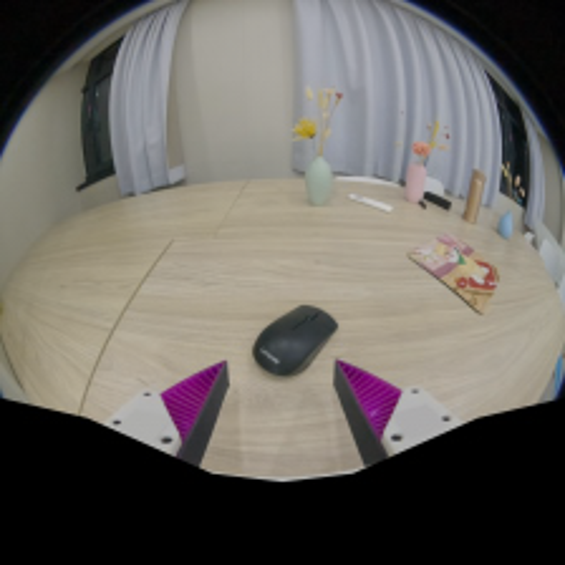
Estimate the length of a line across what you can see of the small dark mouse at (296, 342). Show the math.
True size ~ 5.7 cm
Endpoints: (274, 320), (312, 357)
Size in the image = sqrt((312 - 274)**2 + (357 - 320)**2) = 53 px
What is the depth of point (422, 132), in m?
0.89
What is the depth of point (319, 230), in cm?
46.4
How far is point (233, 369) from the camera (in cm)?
22.6
